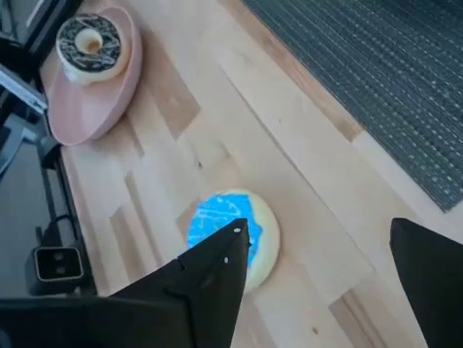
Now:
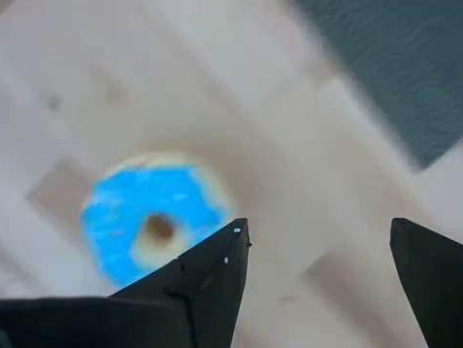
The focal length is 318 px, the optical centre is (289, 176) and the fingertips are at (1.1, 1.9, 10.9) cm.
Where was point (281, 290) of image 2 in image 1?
[310, 321]
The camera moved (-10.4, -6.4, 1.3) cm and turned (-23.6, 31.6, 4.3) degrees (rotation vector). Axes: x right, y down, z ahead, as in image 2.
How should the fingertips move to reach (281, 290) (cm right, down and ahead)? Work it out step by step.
Match in image 1: (310, 321)
Lens distortion: small
Corrected for the turn = (310, 321) rotated by (23.6, -31.6, -4.3) degrees = (133, 191)
Parallax in x = 133 - 281 = -148 px
Pixels from centre = 133 - 289 = -156 px
Depth = (focal length * move right - pixels from centre * move ahead) / parallax = (318 * (-10.4) - (-156) * 1.3) / (-148) = (-3307.2 - (-202.8)) / (-148) = -3104.4 / (-148) = 21.0 cm
Right of the camera = (x - centre x) * depth / focal length = (281 - 289) * 21.0 / 318 = -0.5 cm
Down from the camera = (y - centre y) * depth / focal length = (290 - 176) * 21.0 / 318 = 7.5 cm
From the fingertips = (right, down, depth) - fingertips = (-0.5, 7.5, 21.0) - (1.1, 1.9, 10.9) = (-1.6, 5.6, 10.1) cm
Is that point where the fingertips would close? no
